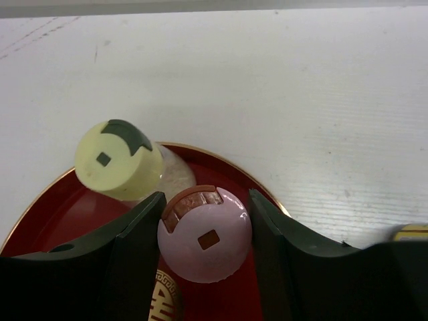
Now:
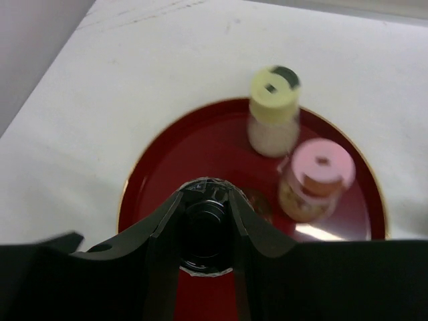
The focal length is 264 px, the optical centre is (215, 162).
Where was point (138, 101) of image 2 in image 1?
out of view
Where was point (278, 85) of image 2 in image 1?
[114, 152]
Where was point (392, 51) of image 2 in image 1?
[292, 45]
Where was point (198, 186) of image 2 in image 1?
moved
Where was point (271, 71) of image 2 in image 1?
[103, 131]
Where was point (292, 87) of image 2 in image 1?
[133, 151]
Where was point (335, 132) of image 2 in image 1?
[238, 171]
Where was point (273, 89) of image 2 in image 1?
[108, 160]
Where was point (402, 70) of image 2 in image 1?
[307, 67]
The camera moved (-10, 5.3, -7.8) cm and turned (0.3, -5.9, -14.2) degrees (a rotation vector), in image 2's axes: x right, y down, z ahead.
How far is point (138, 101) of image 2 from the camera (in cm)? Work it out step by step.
Match in image 1: out of view, so can't triangulate
Estimated depth ≈ 41.0 cm
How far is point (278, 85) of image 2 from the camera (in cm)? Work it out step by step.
Match in image 1: (114, 152)
Lens distortion: small
Without the rotation = (114, 152) rotated by (-0.3, 5.9, 14.2) degrees = (149, 133)
Disparity in x = 149 - 278 = -129 px
Pixels from centre = 149 - 215 = -66 px
Depth = (focal length * move right - pixels from centre * move ahead) / disparity = (264 * (-10) - (-66) * (-7.8)) / (-129) = (-2640 - 514.8) / (-129) = -3154.8 / (-129) = 24.5 cm
